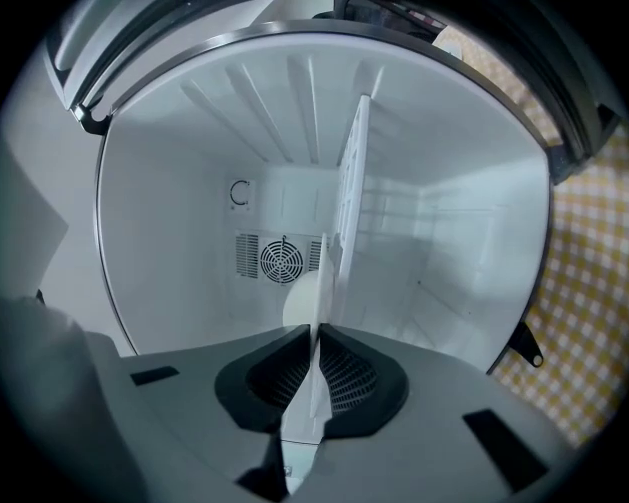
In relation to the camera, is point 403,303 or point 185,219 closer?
point 185,219

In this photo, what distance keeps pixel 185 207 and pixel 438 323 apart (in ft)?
1.350

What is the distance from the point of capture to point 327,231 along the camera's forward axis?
26.4 centimetres

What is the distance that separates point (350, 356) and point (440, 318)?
196 millimetres

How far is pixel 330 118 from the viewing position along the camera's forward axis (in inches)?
4.20

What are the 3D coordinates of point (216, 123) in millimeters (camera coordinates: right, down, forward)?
(-99, -130, 110)

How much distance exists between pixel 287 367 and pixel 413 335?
25.5 cm

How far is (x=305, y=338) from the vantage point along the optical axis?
97 millimetres

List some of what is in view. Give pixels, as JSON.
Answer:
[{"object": "plate", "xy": [297, 295]}]

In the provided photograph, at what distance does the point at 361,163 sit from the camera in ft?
0.265

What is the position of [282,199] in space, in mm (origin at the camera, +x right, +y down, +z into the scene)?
(-56, -92, 256)

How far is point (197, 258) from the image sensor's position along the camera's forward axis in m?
0.222

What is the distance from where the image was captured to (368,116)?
0.073 m

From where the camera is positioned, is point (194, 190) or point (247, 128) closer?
point (247, 128)

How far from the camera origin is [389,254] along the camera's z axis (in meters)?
0.267

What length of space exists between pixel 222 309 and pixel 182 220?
21.4 cm

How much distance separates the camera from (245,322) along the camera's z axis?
1.051ft
